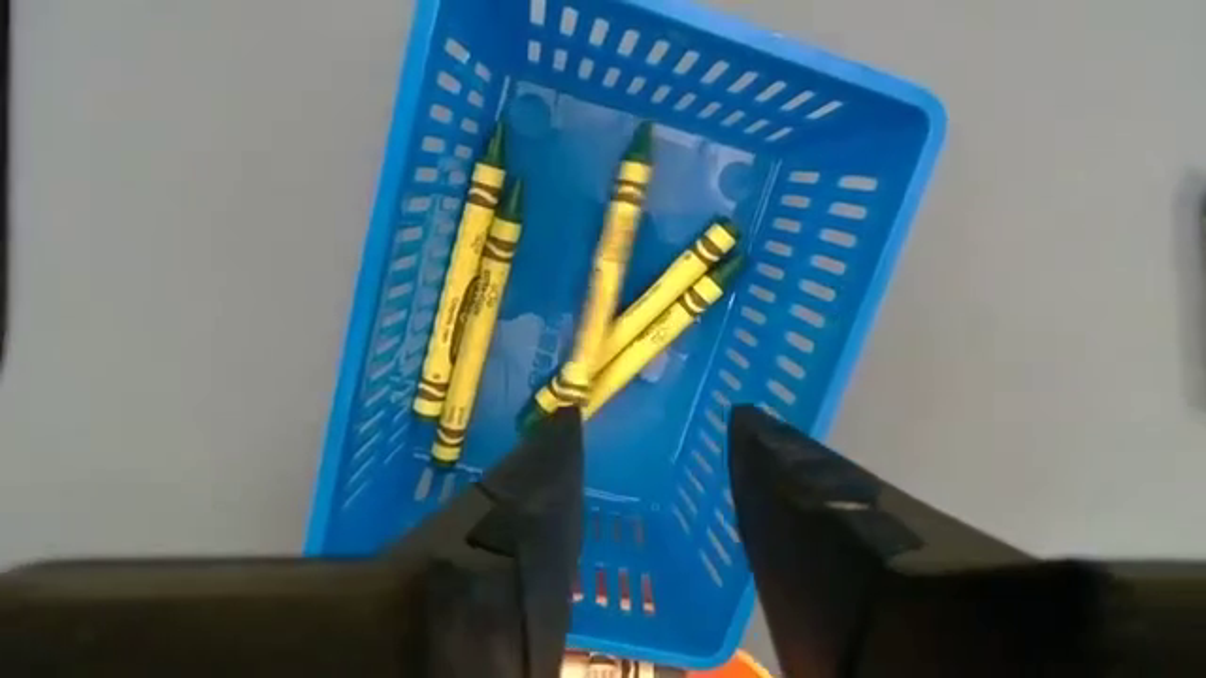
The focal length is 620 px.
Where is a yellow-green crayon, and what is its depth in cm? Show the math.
Pixel: (487, 170)
Edge pixels: (423, 417), (502, 124)
Size in pixels = √((502 - 423)² + (417 - 124)²) = 303 px
Physical size ≈ 9.0 cm
Depth = focal length · physical size / size in pixels = 620 · 9.0 / 303 = 18.4 cm
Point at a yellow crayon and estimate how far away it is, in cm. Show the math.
Pixel: (705, 292)
Edge pixels: (588, 400), (741, 258)
Size in pixels = √((741 - 588)² + (400 - 258)²) = 209 px
Physical size ≈ 6.4 cm
Depth = focal length · physical size / size in pixels = 620 · 6.4 / 209 = 19.0 cm
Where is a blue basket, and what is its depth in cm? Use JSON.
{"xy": [798, 134], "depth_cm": 16.4}
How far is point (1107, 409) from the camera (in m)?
0.218
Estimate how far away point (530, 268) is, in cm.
18.7
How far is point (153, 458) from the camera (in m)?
0.194
